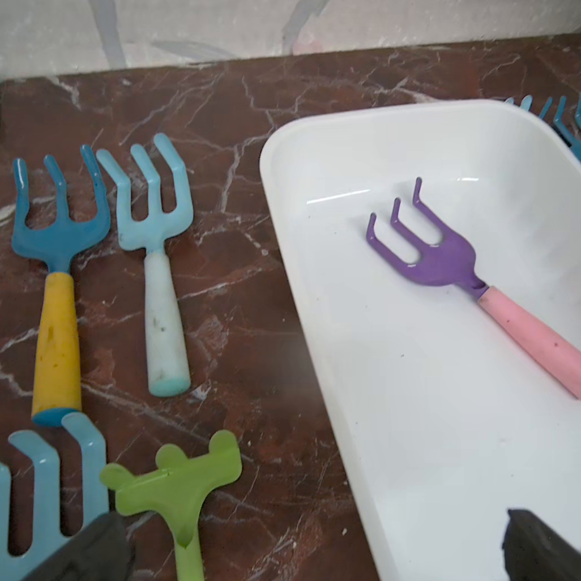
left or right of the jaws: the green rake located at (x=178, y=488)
left
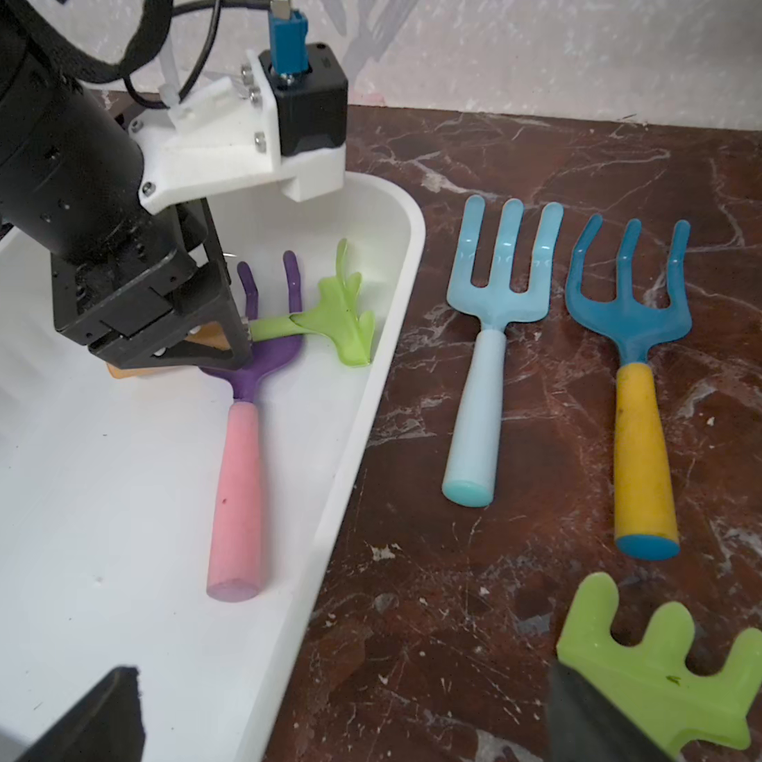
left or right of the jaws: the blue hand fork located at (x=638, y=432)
right
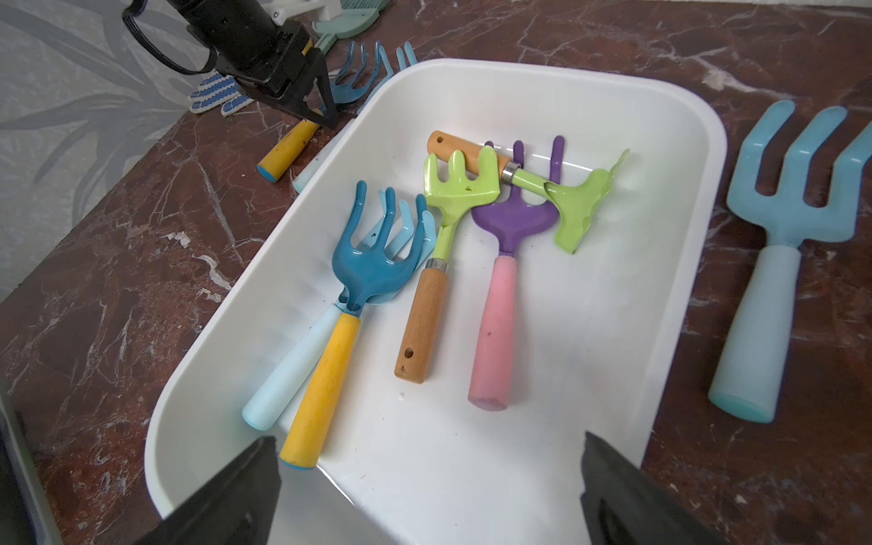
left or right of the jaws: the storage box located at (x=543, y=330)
right
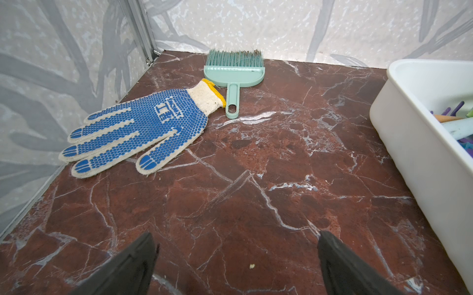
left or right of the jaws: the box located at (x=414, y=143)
right
